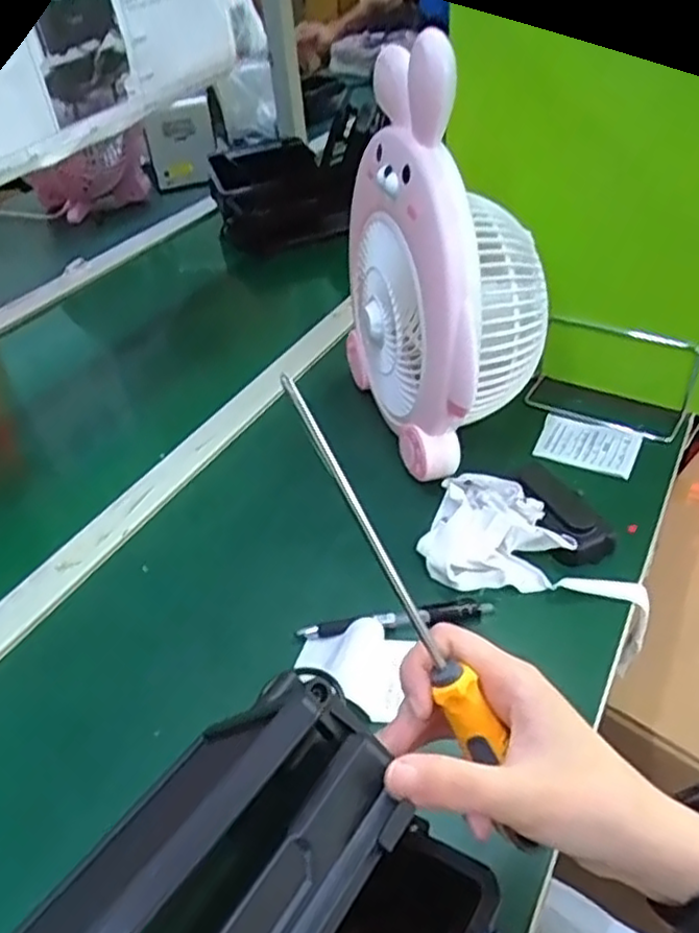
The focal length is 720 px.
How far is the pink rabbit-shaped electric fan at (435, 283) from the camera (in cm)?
63.2
